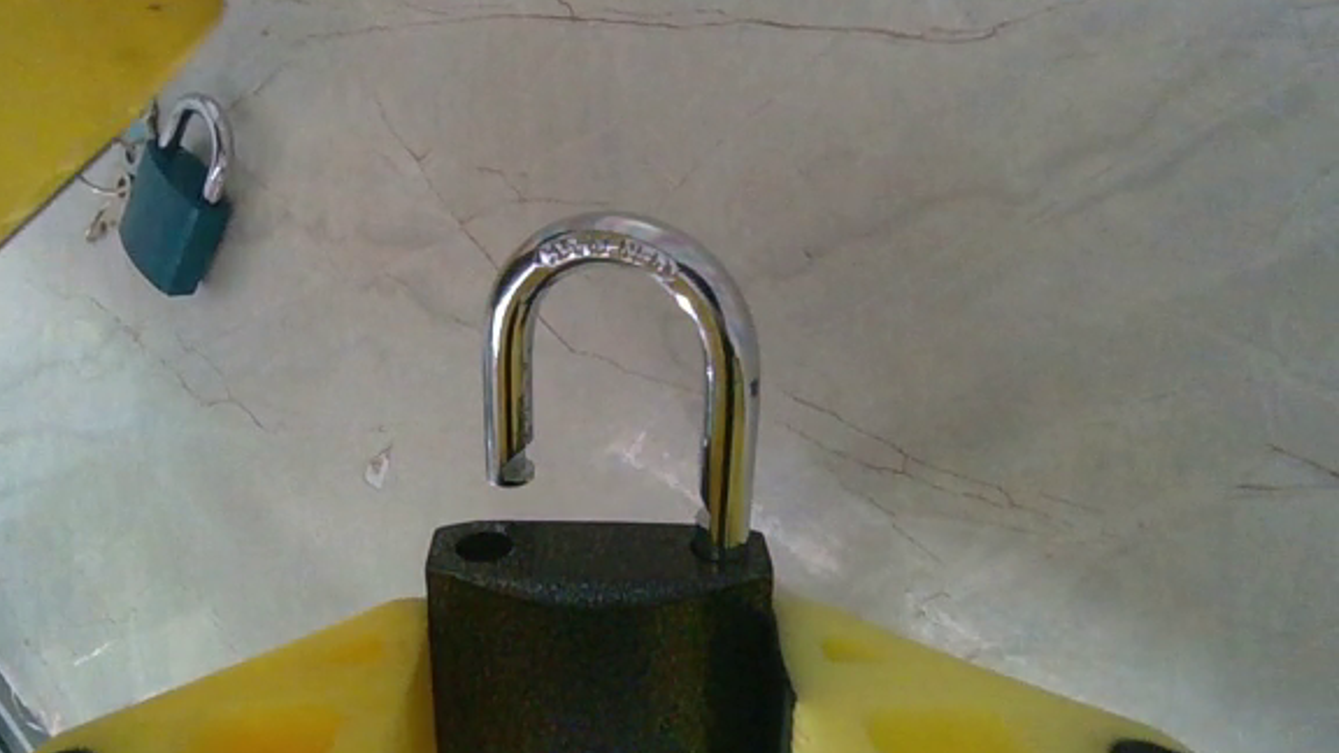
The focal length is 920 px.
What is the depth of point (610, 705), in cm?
7.8
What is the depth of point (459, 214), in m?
0.156
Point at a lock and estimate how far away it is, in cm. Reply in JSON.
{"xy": [607, 677], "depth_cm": 7.8}
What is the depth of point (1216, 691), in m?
0.098
